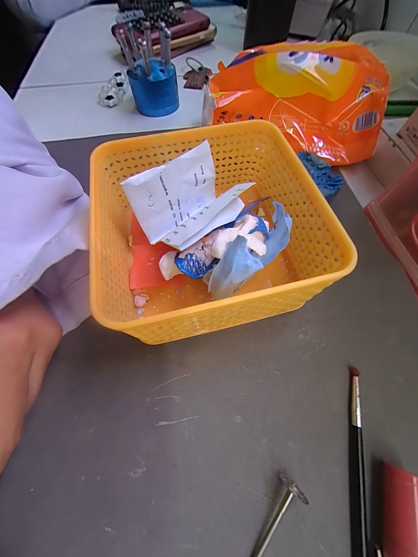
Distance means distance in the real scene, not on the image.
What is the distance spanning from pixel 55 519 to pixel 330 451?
0.504 feet

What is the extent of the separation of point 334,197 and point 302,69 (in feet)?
0.362

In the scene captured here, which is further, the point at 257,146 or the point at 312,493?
the point at 257,146

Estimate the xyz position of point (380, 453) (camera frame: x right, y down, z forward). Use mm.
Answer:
(99, 101, 116)

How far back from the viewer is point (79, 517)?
0.106 m

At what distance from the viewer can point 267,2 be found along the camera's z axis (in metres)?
0.317

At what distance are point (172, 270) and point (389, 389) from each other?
0.527ft

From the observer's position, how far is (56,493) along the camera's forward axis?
4.32 inches

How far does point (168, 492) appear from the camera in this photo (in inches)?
4.34

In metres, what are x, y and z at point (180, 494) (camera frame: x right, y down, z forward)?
(-0.016, 0.118, 0.110)

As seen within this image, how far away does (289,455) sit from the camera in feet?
0.382

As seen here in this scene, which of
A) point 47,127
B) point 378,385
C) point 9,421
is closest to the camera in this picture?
point 9,421

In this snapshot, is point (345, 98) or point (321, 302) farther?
point (345, 98)

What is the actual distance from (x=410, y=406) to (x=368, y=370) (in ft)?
0.092

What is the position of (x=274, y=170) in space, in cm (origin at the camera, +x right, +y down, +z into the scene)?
(5.1, -8.3, 15.6)

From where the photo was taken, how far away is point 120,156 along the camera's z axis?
0.143 m

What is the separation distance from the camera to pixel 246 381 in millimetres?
133

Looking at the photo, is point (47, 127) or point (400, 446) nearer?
point (400, 446)

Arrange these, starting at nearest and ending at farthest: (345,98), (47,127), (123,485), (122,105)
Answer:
1. (123,485)
2. (345,98)
3. (122,105)
4. (47,127)

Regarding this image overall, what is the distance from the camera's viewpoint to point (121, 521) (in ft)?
0.346

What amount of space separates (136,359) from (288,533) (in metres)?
0.123

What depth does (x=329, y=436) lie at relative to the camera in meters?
0.120

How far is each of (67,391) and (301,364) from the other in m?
0.155
